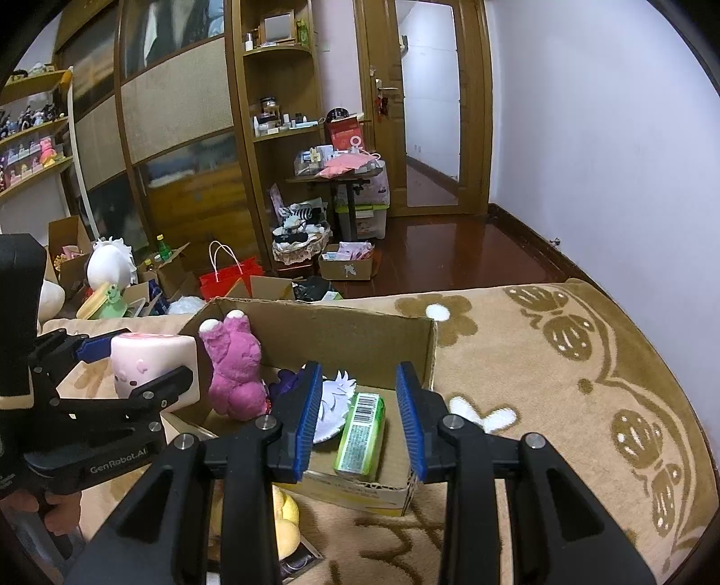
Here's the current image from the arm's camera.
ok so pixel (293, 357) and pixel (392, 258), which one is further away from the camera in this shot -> pixel (392, 258)
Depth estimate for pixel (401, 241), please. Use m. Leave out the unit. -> 1.64
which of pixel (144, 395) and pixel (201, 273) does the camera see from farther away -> pixel (201, 273)
